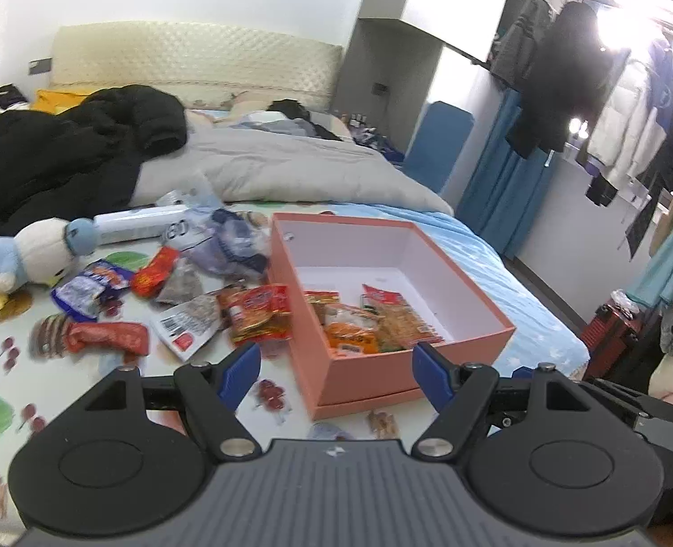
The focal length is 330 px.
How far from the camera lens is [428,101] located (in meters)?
1.821

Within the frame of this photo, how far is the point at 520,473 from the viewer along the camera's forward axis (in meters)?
0.046

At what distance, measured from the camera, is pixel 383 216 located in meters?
0.954

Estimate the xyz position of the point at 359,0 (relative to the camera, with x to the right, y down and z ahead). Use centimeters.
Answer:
(15.2, -179.3, 165.4)

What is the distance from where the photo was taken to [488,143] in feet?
7.297

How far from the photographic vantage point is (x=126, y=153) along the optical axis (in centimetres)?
66.7

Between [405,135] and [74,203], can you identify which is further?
[405,135]

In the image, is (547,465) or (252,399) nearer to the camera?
(547,465)

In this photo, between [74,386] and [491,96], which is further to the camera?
[491,96]

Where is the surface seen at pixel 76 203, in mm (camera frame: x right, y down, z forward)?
(-547, -145, 535)

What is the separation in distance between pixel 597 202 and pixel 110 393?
74.47 inches

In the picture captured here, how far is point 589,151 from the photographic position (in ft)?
2.972

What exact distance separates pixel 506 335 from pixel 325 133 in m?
1.356

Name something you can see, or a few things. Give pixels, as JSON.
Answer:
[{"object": "plush toy", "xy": [29, 258]}, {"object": "pink box", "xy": [405, 371]}, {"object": "printed sheet", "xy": [7, 361]}]

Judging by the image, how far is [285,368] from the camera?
0.454 m

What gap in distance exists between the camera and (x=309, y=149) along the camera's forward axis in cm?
112.8

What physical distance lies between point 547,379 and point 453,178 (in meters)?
2.526

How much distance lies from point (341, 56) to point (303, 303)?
6.666 ft
